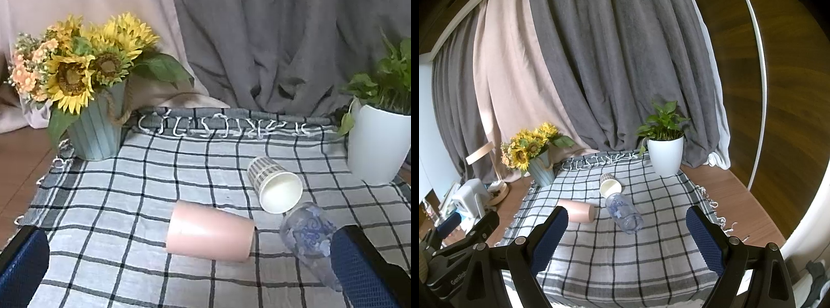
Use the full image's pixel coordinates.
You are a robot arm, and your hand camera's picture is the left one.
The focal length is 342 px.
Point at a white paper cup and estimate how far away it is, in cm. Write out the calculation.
Position in the image: (274, 185)
Edges: (259, 205), (283, 167)
Size in pixels = sqrt((283 - 259)^2 + (205 - 167)^2) = 45 px
Real size ≈ 6.9 cm
Distance from the camera = focal length * real size / size in pixels = 342 * 6.9 / 45 = 52.4 cm
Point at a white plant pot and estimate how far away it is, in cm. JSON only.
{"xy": [383, 143], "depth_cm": 53.8}
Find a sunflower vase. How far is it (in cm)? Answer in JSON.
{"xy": [97, 132], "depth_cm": 62.8}
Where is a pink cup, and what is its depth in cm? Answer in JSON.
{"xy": [211, 238], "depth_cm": 41.0}
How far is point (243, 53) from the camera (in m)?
0.68
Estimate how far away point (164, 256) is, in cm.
44.4
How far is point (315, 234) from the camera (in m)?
0.39
